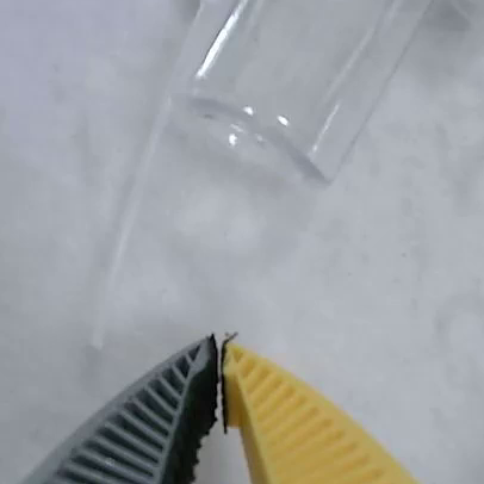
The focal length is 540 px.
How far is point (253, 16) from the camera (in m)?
0.155
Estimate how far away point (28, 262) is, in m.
0.158
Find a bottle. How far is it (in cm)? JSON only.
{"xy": [281, 78], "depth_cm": 15.1}
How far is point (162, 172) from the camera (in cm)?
15.6
